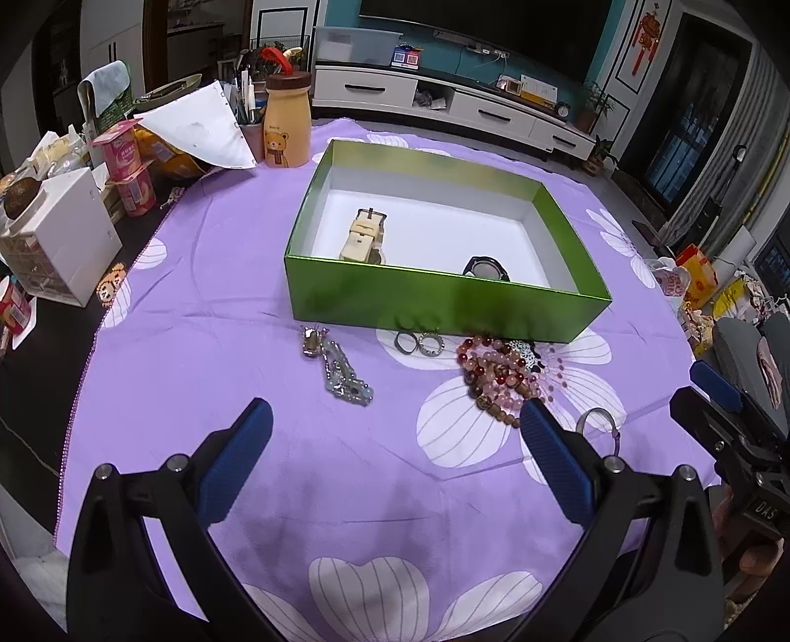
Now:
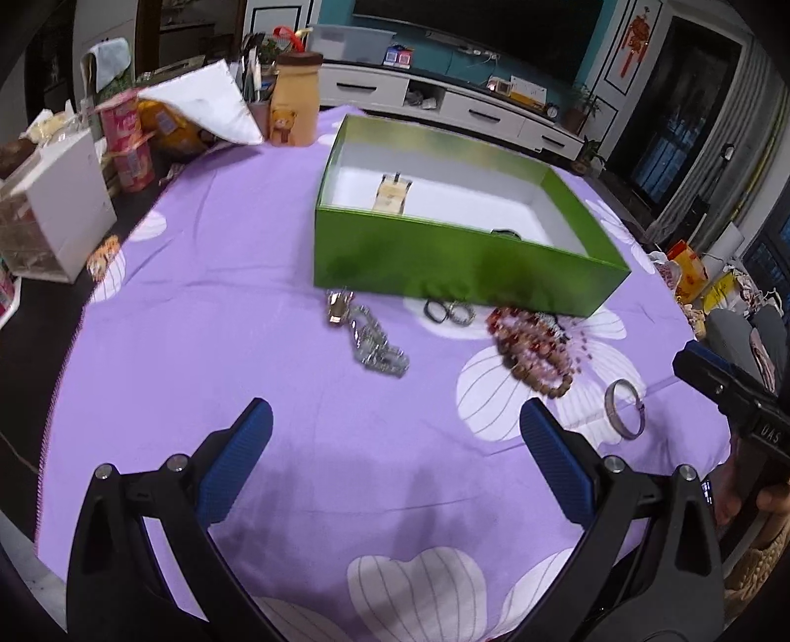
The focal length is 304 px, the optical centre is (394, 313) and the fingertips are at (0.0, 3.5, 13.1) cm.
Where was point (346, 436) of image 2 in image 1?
[316, 455]
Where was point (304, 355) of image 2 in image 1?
[282, 383]
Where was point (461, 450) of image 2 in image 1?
[418, 474]
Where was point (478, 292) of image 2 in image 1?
[451, 323]
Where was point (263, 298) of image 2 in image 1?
[249, 329]
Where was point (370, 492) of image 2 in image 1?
[333, 504]
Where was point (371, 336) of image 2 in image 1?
[340, 368]
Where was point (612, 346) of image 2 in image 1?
[592, 373]
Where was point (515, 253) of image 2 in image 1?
[486, 290]
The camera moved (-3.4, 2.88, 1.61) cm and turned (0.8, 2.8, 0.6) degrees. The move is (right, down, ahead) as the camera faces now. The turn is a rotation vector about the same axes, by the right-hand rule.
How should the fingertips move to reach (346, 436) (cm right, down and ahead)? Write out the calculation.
Same point in image 1: (316, 455)
Lens distortion: too large to triangulate
Estimated depth ~ 16.5 cm
Right of the camera ~ -2.8 cm
Down from the camera ~ 7.2 cm
Offset = (right, down, depth) - fingertips = (-2.8, 7.2, 16.5) - (0.0, 3.5, 13.1) = (-2.8, 3.7, 3.4) cm
Between the fingers? no
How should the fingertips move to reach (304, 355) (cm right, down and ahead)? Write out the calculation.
Same point in image 1: (282, 383)
Lens distortion: too large to triangulate
Estimated depth ~ 18.9 cm
Right of the camera ~ -5.8 cm
Down from the camera ~ 2.7 cm
Offset = (right, down, depth) - fingertips = (-5.8, 2.7, 18.9) - (0.0, 3.5, 13.1) = (-5.8, -0.8, 5.8) cm
Between the fingers? no
